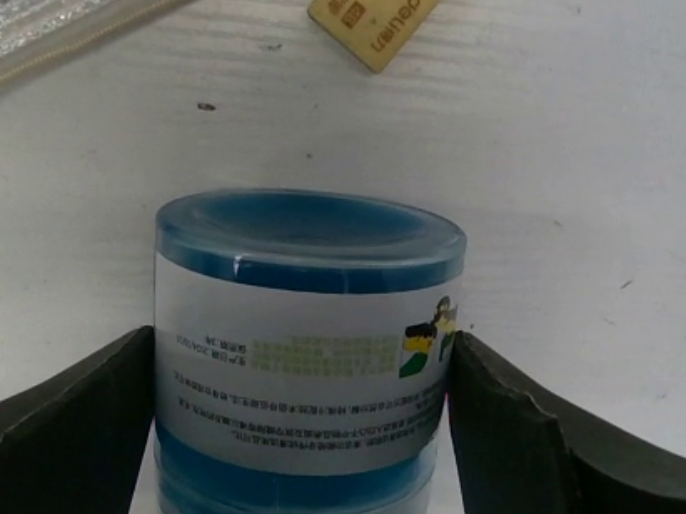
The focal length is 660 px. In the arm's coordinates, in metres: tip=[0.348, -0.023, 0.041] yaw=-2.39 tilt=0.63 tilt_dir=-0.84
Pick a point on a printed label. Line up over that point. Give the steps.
Printed label: pixel (274, 381)
Spot straight below the gripper: (301, 348)
Offset right in the image ≈ -0.004 m
Offset up in the image ≈ 0.006 m (as if seen from straight overhead; perspective puts the point's pixel below the landing spot)
Image right, in the arm's axes = (cos(yaw), sin(yaw)) = (cos(-2.39), sin(-2.39)) = (-0.731, -0.683)
Image up, in the arm's axes = (-sin(yaw), cos(yaw)) = (0.683, -0.731)
Move = offset right × image right + offset up × image up = -0.004 × (-0.731, -0.683) + 0.006 × (0.683, -0.731) = (0.007, -0.002) m
New position = tip + move = (0.348, -0.023) + (0.007, -0.002) = (0.355, -0.025) m
Distance to move = √(0.007² + (-0.002)²) = 0.007 m
Lined up to begin with (within 0.02 m)? 0.007 < 0.02, so yes
